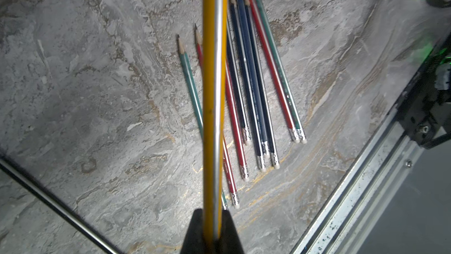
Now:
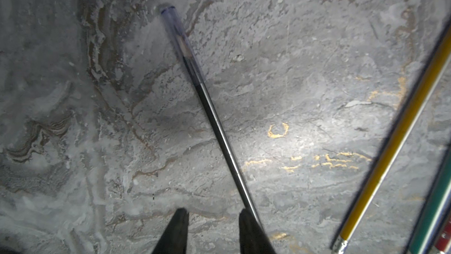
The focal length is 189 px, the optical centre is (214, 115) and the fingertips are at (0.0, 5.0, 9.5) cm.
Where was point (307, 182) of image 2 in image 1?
[131, 193]
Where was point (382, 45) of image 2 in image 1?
[127, 88]
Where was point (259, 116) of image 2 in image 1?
[69, 162]
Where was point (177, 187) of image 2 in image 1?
out of view
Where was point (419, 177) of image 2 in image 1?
[197, 154]
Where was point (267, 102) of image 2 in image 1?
[70, 150]
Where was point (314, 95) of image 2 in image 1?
[102, 132]
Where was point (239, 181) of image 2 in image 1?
[75, 223]
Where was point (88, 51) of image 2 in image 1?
out of view
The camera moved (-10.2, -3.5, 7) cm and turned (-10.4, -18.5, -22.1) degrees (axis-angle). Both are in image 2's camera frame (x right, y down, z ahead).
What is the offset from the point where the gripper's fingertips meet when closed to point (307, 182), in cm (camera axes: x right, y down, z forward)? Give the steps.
Same point in image 1: (131, 193)
Lens distortion: small
With the camera's turn undone = (131, 193) rotated by (10.4, 18.5, 22.1) degrees = (184, 130)
Disparity in x = 184 - 307 = -123 px
Pixels from centre = 184 - 214 = -30 px
Depth = (focal length × move right - pixels from centre × move ahead) / disparity = (189 × (-10.2) - (-30) × 7) / (-123) = (-1927.8 - (-210)) / (-123) = -1717.8 / (-123) = 14.0 cm
Right of the camera ≈ 6.9 cm
Down from the camera ≈ 4.7 cm
From the fingertips = (right, down, depth) - fingertips = (6.9, 4.7, 14.0) - (0.0, 5.0, 9.5) = (6.9, -0.3, 4.5) cm
Would closing now pinch that exact spot? no
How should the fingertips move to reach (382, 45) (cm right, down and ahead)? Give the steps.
Same point in image 1: (127, 88)
Lens distortion: small
With the camera's turn undone = (127, 88) rotated by (10.4, 18.5, 22.1) degrees = (212, 37)
Disparity in x = 212 - 382 = -170 px
Pixels from centre = 212 - 214 = -2 px
Depth = (focal length × move right - pixels from centre × move ahead) / disparity = (189 × (-10.2) - (-2) × 7) / (-170) = (-1927.8 - (-14)) / (-170) = -1913.8 / (-170) = 11.3 cm
Right of the camera ≈ 10.1 cm
Down from the camera ≈ -3.9 cm
From the fingertips = (right, down, depth) - fingertips = (10.1, -3.9, 11.3) - (0.0, 5.0, 9.5) = (10.1, -8.9, 1.8) cm
Would closing now pinch that exact spot? no
